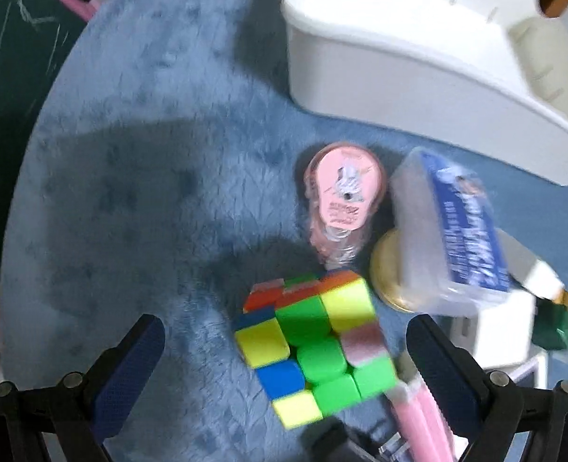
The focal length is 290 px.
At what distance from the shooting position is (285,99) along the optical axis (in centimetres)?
18.2

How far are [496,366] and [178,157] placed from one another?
240mm

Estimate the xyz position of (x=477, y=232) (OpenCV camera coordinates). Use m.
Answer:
(0.096, 0.000, 0.121)

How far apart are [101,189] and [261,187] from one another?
110mm

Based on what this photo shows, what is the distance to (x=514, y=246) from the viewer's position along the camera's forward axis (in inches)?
5.44

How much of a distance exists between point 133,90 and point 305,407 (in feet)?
0.76

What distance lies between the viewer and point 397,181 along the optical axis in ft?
0.50

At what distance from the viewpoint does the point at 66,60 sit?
0.19 m

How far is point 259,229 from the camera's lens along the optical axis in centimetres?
16.4

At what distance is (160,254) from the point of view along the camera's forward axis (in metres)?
0.16

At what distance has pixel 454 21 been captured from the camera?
150 millimetres

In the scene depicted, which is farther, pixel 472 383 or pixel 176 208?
pixel 176 208

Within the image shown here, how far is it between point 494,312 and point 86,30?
0.43 metres

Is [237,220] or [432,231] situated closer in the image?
[432,231]

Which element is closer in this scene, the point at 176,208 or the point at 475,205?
the point at 475,205

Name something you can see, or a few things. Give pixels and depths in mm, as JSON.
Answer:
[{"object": "puzzle cube", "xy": [312, 343], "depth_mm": 103}, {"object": "white bin", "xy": [423, 37], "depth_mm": 138}, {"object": "blue label", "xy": [451, 235], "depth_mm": 114}, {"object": "blue mat", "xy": [131, 182], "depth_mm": 167}, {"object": "pink tape dispenser", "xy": [342, 197], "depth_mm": 154}]

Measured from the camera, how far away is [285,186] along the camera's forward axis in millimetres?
170

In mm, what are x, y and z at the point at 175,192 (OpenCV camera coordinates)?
(-66, -23, 167)
